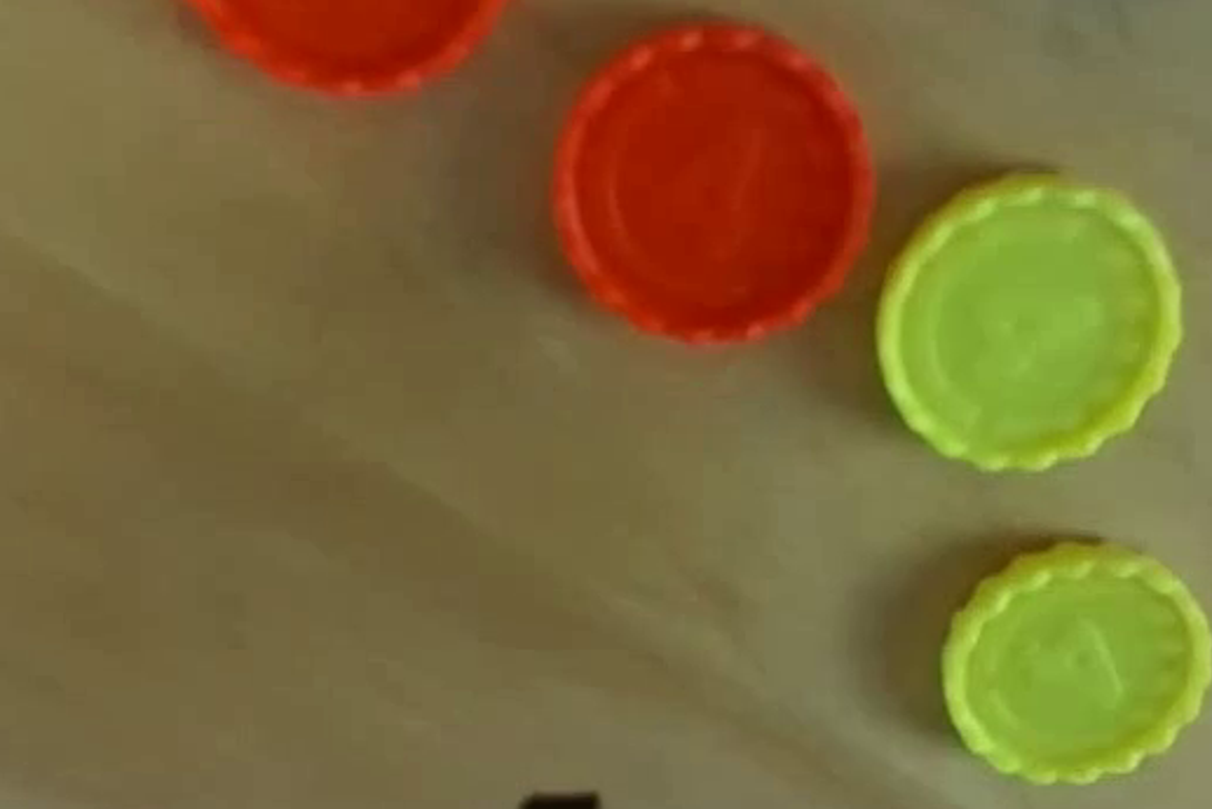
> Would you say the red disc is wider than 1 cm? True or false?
True.
